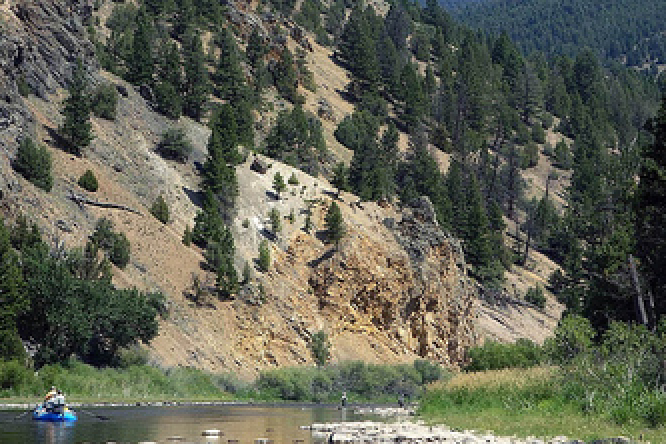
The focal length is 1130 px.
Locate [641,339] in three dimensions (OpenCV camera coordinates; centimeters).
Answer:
(960, 365, 3562)

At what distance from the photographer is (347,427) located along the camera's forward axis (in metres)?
39.4

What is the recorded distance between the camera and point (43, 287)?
3108 inches

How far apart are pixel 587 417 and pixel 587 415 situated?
0.39 m

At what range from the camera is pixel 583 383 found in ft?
112

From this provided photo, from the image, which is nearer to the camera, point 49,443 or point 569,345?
point 49,443

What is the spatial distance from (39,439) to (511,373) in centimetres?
1785

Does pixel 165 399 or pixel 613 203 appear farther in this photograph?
pixel 165 399

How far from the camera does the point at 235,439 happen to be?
115ft

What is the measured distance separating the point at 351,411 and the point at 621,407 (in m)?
35.3

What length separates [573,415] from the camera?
108 ft

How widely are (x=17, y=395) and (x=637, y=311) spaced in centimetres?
3885

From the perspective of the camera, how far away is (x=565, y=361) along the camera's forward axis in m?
40.2

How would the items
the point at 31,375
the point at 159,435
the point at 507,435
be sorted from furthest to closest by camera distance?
the point at 31,375 → the point at 159,435 → the point at 507,435

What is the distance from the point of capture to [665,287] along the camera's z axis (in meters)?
47.5

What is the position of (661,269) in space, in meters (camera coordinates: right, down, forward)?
(13.62, 1.95, 47.41)

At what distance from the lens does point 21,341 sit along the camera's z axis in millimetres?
77406

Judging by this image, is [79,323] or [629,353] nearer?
[629,353]

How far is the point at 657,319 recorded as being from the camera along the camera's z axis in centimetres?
4495

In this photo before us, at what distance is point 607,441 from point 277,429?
17.8 meters

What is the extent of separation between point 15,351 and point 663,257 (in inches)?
1787

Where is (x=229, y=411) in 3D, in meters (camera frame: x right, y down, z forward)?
(-5.60, 10.15, 60.84)

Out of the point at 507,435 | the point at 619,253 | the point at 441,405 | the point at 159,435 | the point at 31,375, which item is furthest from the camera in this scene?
the point at 31,375
